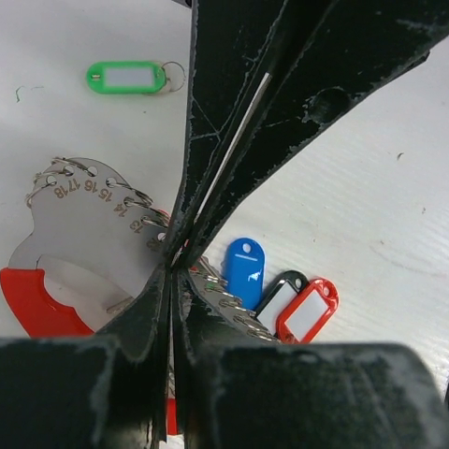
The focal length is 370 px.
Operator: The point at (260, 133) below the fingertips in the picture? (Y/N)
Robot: N
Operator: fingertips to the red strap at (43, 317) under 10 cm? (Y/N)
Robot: Y
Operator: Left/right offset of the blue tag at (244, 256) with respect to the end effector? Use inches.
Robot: right by 1.6 in
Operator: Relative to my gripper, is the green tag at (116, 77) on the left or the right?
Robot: left
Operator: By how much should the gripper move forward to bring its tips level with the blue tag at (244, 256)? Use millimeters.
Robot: 38 mm
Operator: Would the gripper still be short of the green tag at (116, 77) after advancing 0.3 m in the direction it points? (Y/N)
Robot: N
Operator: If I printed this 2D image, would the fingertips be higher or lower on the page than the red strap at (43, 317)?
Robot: higher
